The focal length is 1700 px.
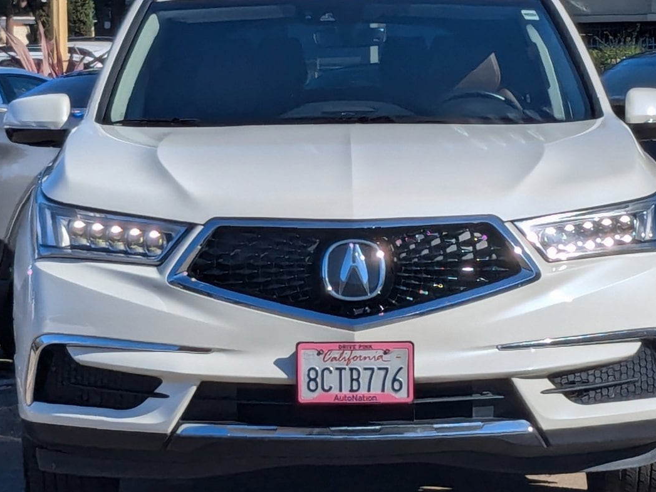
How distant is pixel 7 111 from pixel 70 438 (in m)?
1.77

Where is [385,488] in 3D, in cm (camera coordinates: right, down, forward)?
(19, 80, 561)

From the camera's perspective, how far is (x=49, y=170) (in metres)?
5.12

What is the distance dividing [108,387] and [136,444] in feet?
0.57

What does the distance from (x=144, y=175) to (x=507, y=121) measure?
1.36 meters

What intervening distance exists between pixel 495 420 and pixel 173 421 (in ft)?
2.81

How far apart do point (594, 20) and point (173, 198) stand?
49957 mm

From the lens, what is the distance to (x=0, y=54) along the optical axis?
52.6 m

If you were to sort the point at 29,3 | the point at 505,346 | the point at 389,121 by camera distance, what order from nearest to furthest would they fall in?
the point at 505,346 < the point at 389,121 < the point at 29,3

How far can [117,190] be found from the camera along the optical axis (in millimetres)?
4692

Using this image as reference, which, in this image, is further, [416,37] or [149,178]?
[416,37]

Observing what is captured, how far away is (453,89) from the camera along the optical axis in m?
5.71

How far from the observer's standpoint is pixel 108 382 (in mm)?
4595

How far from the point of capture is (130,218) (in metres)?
4.61

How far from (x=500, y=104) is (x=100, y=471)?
188 centimetres

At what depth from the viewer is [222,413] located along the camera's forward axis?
14.9 ft

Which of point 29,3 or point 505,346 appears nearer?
point 505,346

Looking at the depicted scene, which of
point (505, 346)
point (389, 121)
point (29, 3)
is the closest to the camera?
point (505, 346)

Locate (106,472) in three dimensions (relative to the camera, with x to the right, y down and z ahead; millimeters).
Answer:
(-611, 627, 4707)

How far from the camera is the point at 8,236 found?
304 inches

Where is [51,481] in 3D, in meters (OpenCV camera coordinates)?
(-0.82, 0.69, 5.04)

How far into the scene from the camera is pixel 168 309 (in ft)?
14.7

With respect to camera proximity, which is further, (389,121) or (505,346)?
(389,121)
